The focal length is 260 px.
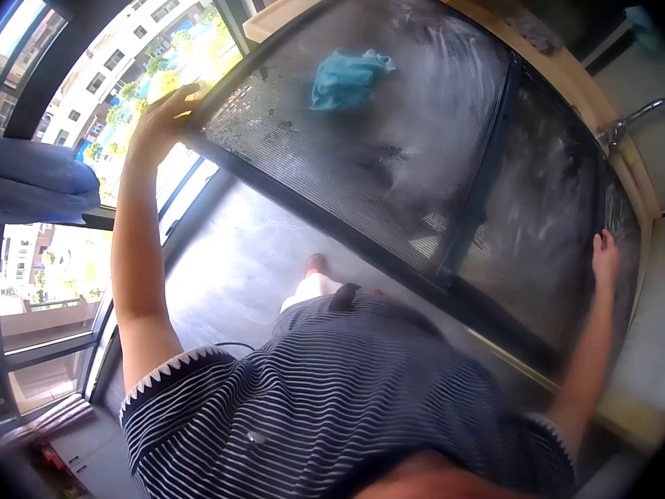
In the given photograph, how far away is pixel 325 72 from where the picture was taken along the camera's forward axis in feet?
0.821

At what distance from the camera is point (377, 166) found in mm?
285

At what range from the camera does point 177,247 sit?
1.211 m

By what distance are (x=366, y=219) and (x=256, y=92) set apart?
21.9cm

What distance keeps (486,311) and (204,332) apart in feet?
4.447

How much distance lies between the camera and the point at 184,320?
127.1 centimetres

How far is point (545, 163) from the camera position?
32.1 cm

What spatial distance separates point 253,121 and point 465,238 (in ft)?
0.968

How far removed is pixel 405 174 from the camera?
0.288 metres

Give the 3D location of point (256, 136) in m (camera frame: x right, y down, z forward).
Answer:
(-0.089, -0.132, 0.272)

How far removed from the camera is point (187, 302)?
1.295m

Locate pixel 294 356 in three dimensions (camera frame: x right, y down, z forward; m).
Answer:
(-0.034, 0.095, 0.212)

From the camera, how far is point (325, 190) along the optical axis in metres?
0.272

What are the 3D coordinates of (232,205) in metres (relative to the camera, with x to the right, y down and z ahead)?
(-0.498, -0.220, 1.200)

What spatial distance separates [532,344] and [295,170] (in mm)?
387

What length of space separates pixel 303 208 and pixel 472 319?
238mm

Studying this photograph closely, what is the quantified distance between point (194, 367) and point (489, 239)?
0.354 m

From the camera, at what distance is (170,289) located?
128.2 centimetres
